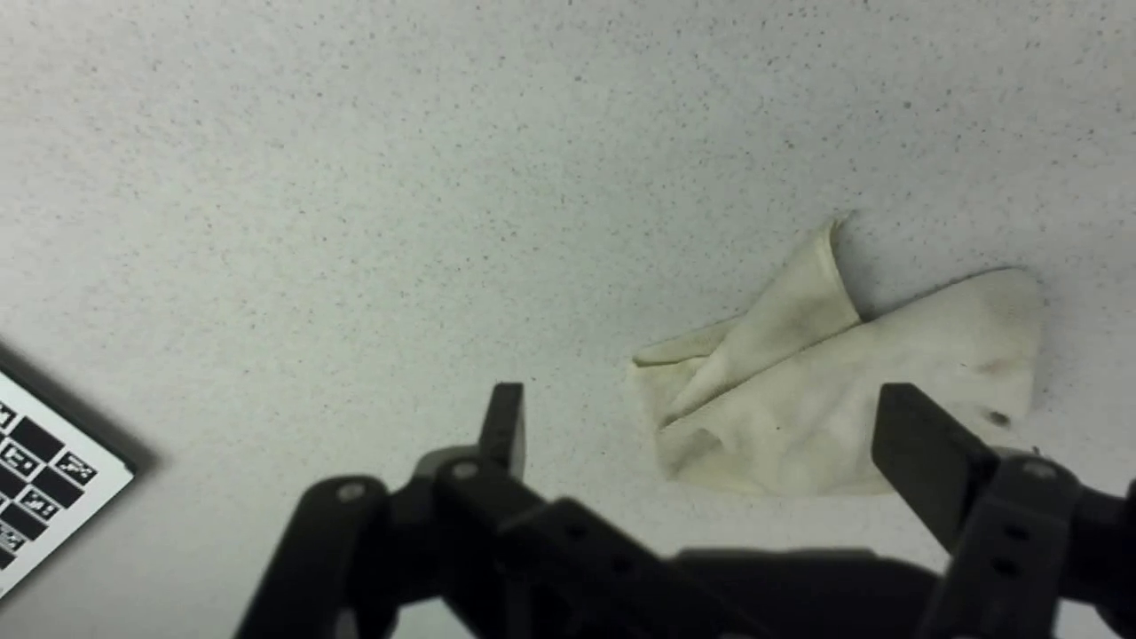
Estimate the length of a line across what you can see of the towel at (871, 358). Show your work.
Real span ~ 20.5 cm
Endpoints: (637, 353), (1035, 363)
Span in pixels = sqrt((1035 - 637)**2 + (363 - 353)**2) = 398 px
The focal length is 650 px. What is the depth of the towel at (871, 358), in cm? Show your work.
Distance from the camera = focal length * real span / span in pixels = 650 * 20.5 / 398 = 33.5 cm
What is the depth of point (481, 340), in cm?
37.3
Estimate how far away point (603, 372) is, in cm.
37.5
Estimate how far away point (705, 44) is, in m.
0.28
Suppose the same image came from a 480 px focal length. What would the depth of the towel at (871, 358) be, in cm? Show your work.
Distance from the camera = focal length * real span / span in pixels = 480 * 20.5 / 398 = 24.7 cm
